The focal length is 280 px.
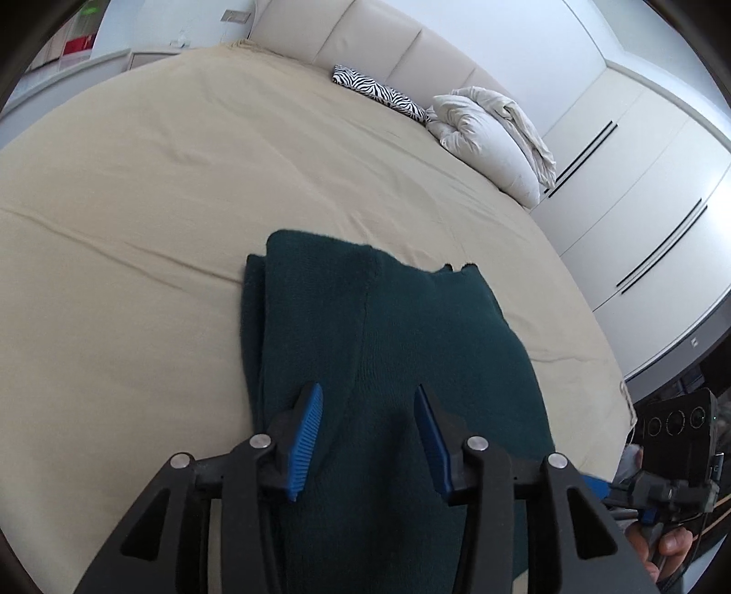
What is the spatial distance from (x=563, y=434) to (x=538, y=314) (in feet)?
0.74

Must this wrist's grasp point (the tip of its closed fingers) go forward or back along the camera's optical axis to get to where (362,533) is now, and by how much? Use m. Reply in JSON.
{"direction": "back", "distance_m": 0.042}

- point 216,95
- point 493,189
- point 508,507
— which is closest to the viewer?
point 508,507

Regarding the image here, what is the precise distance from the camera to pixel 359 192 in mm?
302

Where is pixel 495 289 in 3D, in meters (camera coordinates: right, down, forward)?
(0.175, -0.035, 0.352)

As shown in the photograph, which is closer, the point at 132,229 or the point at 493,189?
the point at 132,229

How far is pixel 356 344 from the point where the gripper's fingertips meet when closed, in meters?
0.02

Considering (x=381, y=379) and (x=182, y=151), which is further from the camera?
(x=182, y=151)

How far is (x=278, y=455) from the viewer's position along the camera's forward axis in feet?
0.23

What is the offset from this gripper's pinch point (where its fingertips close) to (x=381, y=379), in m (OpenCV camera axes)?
(0.008, -0.002, 0.008)

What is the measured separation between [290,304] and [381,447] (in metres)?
0.08

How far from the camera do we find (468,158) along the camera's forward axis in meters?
1.07

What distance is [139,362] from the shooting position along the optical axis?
9.7cm

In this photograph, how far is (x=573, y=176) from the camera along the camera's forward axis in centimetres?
174.2

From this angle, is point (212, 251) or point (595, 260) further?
point (595, 260)

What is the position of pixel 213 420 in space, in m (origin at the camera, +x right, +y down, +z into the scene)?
(-0.067, 0.046, 0.104)

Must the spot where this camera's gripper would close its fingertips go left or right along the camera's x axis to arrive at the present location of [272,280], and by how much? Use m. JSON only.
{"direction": "left", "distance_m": 0.050}

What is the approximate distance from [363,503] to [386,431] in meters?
0.04

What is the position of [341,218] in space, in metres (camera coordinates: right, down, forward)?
(-0.023, -0.089, 0.248)

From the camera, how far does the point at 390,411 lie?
0.426ft

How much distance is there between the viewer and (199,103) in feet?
0.89

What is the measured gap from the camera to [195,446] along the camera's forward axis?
93 millimetres

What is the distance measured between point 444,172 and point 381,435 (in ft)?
2.49

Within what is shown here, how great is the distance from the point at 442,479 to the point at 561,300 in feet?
2.34

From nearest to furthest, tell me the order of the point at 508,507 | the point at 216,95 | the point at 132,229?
the point at 508,507
the point at 132,229
the point at 216,95

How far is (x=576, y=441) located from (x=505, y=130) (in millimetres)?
1360

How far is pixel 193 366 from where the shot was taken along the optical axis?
11.2 cm
